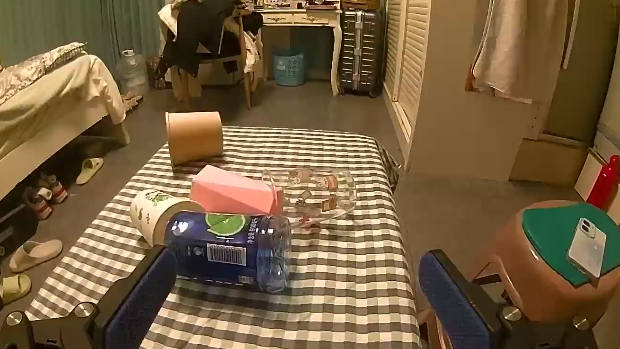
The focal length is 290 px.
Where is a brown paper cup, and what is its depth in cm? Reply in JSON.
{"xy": [195, 134], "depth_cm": 42.6}
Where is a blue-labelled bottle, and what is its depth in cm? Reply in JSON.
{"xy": [237, 249], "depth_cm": 22.5}
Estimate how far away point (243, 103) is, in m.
2.151
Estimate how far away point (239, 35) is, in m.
1.741
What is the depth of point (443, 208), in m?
1.119
